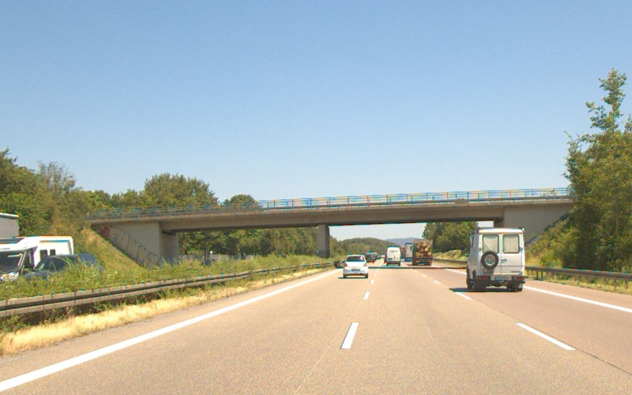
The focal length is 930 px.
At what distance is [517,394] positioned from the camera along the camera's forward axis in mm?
9977

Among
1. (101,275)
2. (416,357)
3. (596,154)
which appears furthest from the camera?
(596,154)

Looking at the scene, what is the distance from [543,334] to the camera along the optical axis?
57.5 feet

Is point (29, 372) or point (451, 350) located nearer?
point (29, 372)

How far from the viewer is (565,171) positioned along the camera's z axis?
6192 centimetres

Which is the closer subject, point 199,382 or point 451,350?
point 199,382

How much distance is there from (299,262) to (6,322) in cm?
5768

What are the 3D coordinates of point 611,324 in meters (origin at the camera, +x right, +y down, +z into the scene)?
(6.43, 2.62, 19.66)

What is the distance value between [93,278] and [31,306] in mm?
4150

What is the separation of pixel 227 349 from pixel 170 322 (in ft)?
21.7

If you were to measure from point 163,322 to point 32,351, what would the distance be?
597 centimetres

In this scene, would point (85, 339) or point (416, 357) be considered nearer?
point (416, 357)

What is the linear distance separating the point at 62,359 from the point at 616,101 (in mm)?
48736

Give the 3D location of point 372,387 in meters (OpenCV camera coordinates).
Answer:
(0.65, 2.08, 10.52)

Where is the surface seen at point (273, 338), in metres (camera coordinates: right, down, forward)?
(-0.78, 2.49, 17.23)

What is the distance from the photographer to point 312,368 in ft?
41.4

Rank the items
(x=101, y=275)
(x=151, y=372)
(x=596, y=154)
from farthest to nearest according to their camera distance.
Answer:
1. (x=596, y=154)
2. (x=101, y=275)
3. (x=151, y=372)

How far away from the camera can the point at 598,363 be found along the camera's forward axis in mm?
12706

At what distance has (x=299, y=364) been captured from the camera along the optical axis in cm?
1307

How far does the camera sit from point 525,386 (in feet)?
34.8

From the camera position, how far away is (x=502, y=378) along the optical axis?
1135 centimetres

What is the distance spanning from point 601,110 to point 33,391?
5156 centimetres

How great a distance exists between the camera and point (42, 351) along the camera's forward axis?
15751mm
